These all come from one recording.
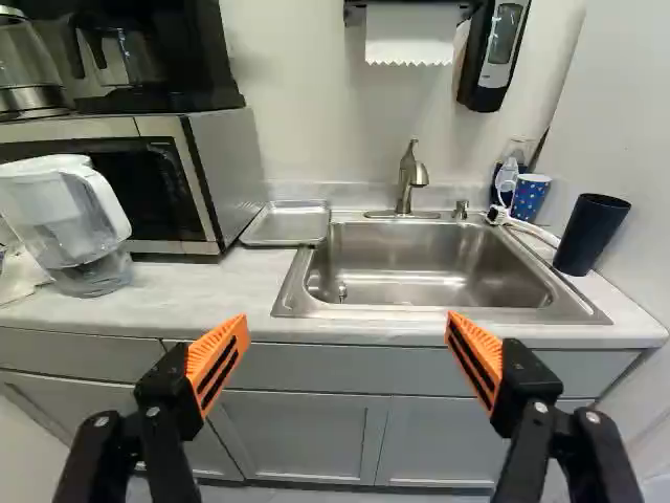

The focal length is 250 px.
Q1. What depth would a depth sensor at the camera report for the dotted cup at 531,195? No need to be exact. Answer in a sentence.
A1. I'd estimate 0.74 m.

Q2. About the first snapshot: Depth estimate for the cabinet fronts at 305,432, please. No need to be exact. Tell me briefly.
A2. Estimated at 0.65 m.

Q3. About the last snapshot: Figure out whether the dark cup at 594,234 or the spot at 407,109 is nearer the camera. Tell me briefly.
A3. Should be the dark cup at 594,234.

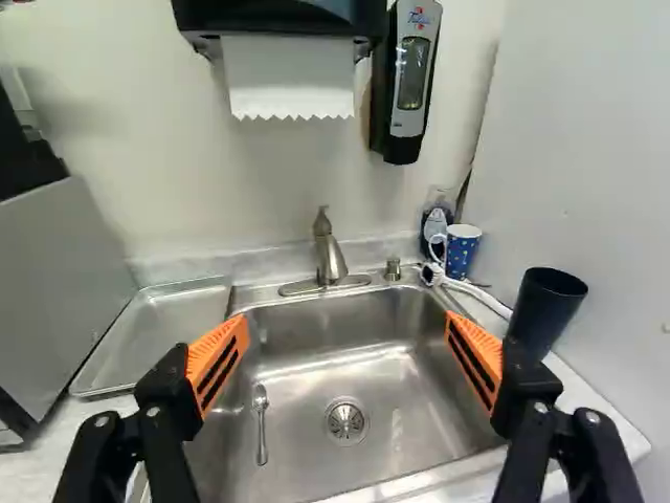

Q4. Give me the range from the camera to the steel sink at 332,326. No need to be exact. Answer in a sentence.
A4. The steel sink at 332,326 sits about 0.70 m away.

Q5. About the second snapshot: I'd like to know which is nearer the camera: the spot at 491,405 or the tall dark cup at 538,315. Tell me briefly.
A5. The spot at 491,405.

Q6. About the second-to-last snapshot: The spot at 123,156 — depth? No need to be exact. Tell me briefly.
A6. Depth: 0.48 m.

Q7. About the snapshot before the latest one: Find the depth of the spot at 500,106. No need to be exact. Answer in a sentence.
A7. The camera is 0.77 m from the spot at 500,106.

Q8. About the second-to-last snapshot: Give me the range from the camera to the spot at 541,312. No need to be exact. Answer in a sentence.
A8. I'd estimate 0.47 m.

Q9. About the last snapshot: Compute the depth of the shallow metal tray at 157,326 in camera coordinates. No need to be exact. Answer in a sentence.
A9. It's about 0.59 m away.

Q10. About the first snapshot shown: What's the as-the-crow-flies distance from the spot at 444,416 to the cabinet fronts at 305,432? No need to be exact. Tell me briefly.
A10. Around 0.35 m.

